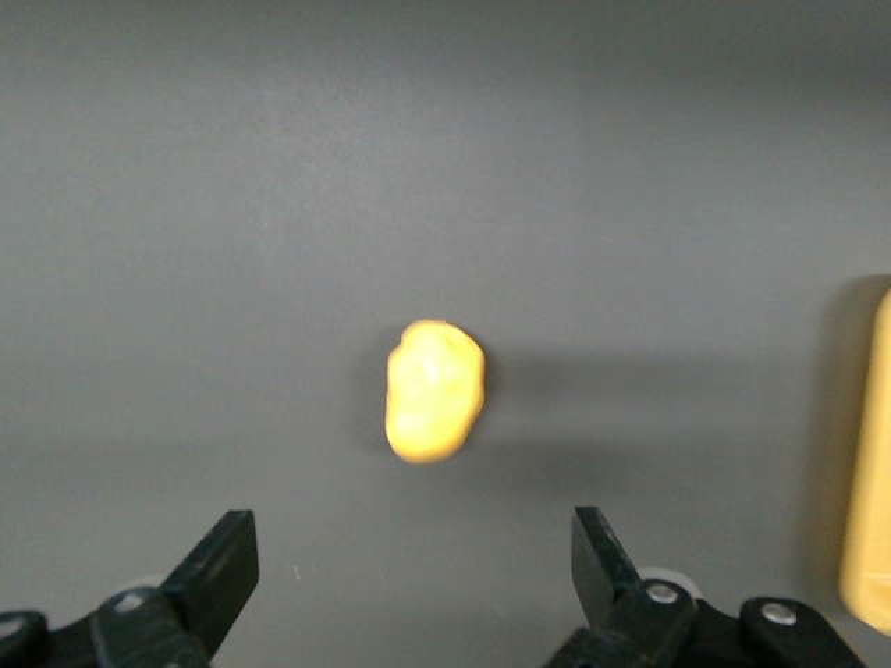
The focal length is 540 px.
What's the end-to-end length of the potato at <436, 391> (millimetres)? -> about 94 mm
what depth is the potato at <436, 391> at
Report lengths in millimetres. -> about 339 mm
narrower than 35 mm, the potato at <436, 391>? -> no
